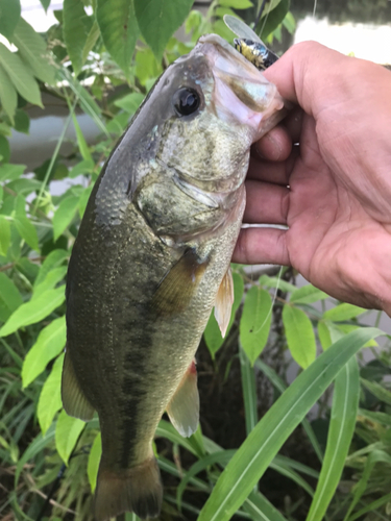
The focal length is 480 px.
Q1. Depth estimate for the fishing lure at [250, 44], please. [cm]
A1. about 24.4cm

